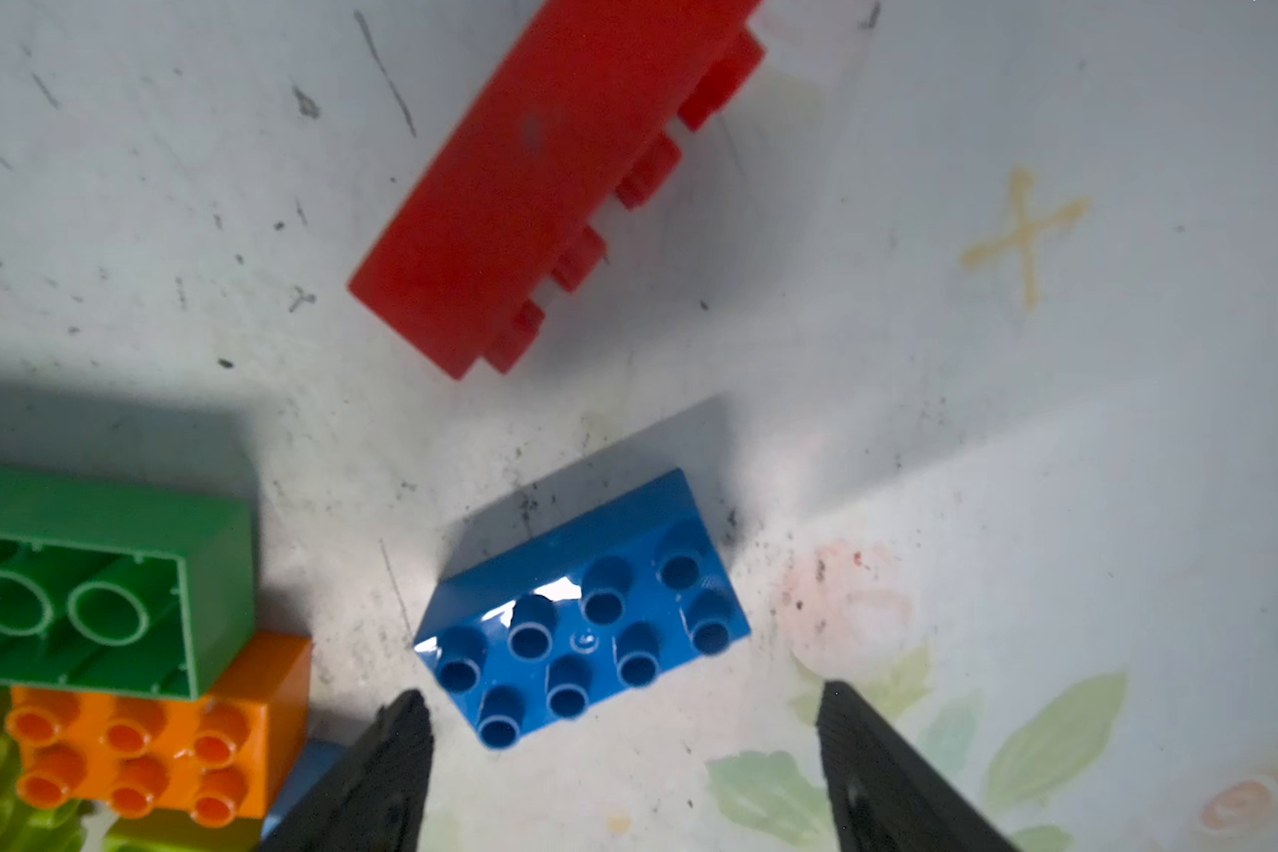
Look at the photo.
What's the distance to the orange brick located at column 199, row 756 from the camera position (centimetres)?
About 10.2 cm from the camera.
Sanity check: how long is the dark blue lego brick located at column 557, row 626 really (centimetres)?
About 6.2 cm, I think.
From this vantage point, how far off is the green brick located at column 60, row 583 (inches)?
It's roughly 3.7 in from the lens.
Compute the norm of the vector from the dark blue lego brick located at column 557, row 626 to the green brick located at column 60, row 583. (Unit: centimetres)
Approximately 9.2 cm.
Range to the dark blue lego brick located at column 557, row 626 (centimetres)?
Depth: 10.5 cm.
